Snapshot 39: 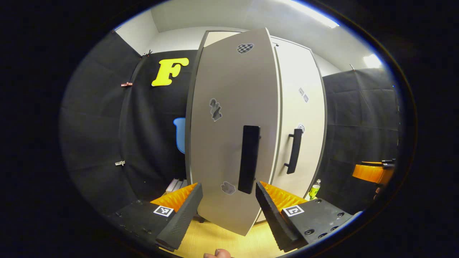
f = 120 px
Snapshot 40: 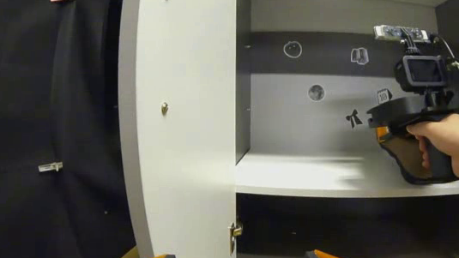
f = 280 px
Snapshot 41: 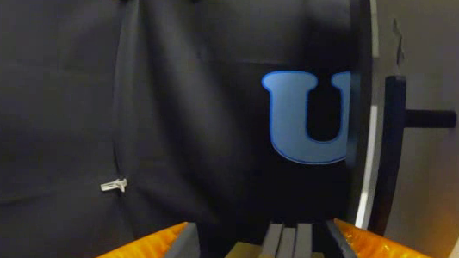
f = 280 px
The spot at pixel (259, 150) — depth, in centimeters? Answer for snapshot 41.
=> ~87.2 centimeters.
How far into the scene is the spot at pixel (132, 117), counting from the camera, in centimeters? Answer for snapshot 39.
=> ~68.3 centimeters.
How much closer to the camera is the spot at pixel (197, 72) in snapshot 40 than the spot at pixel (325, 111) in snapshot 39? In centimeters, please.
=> 5.9 centimeters.
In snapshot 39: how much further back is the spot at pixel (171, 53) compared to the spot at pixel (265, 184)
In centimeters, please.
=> ~60.9 centimeters.
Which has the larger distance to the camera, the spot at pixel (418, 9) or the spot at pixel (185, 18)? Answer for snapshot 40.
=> The spot at pixel (418, 9).
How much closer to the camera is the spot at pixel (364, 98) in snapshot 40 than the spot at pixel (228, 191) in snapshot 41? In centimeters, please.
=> 30.4 centimeters.
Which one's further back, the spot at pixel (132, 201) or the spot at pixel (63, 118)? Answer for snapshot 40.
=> The spot at pixel (63, 118).
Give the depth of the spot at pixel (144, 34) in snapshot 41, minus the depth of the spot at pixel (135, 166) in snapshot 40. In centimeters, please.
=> 68.3 centimeters.
